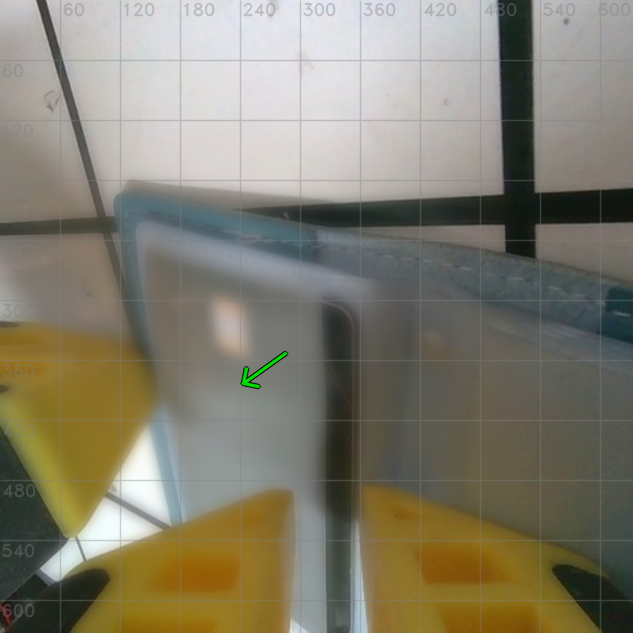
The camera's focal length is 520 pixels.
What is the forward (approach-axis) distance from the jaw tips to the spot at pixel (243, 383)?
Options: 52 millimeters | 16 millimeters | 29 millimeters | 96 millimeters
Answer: 16 millimeters
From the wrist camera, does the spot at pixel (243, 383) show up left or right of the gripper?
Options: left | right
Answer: left
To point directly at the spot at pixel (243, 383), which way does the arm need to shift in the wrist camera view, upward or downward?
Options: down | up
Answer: up
